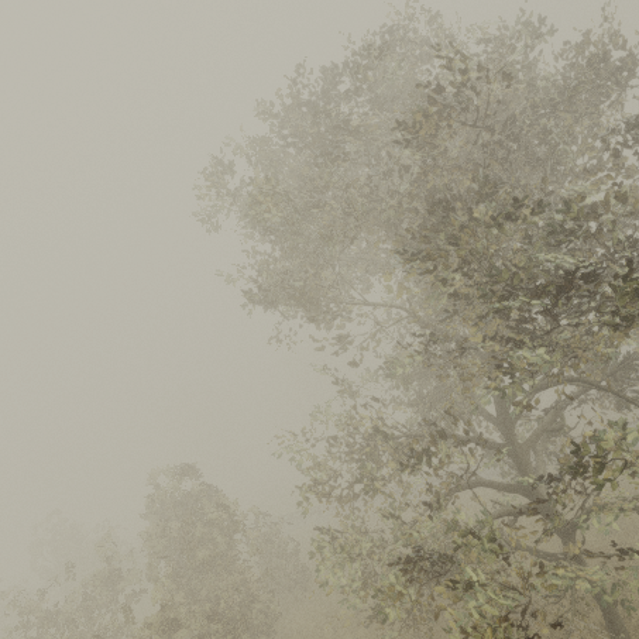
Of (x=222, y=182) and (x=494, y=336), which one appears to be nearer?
(x=494, y=336)

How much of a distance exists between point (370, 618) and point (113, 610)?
10.8 meters

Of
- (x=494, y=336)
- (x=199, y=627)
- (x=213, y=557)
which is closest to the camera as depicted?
(x=494, y=336)

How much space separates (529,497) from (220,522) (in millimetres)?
10639

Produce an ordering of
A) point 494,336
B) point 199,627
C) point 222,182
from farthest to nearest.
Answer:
point 199,627
point 222,182
point 494,336

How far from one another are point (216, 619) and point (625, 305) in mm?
14069

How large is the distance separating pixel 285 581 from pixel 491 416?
14.4m

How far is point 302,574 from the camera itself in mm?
22518

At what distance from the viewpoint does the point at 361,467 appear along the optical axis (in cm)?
1199

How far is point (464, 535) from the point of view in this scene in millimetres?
8999

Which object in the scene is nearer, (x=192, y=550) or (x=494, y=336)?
(x=494, y=336)

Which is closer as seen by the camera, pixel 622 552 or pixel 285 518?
pixel 622 552

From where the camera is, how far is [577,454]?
29.2 feet

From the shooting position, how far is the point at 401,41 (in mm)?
11255

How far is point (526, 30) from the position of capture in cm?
985

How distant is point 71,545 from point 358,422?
2940 cm

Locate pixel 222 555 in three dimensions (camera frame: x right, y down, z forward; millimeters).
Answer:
(-3859, 9101, 18106)

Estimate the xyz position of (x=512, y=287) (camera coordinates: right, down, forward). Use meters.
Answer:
(2.84, -0.50, 6.83)

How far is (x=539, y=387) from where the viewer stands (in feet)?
36.8

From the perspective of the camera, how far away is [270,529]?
73.6 ft
